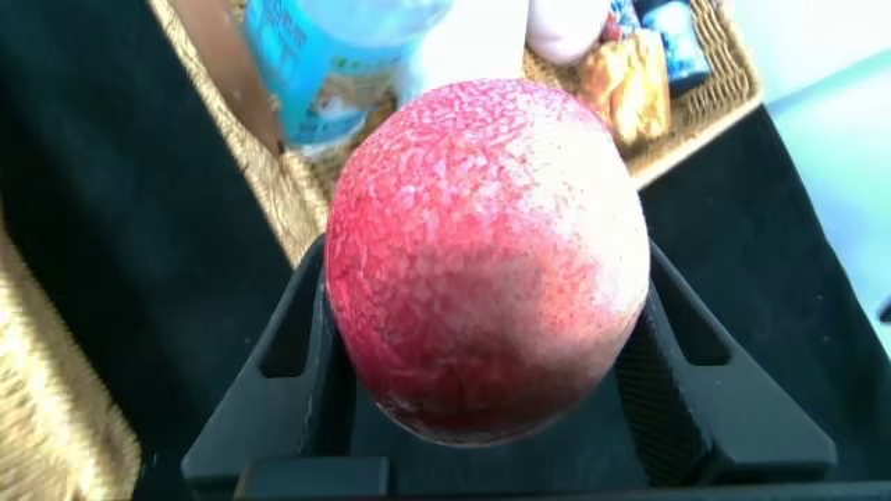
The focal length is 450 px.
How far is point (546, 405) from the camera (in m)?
0.08
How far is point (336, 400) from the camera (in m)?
0.09
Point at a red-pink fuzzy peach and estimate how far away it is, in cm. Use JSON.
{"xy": [486, 258], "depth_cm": 7.2}
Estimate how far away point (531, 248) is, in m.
0.07
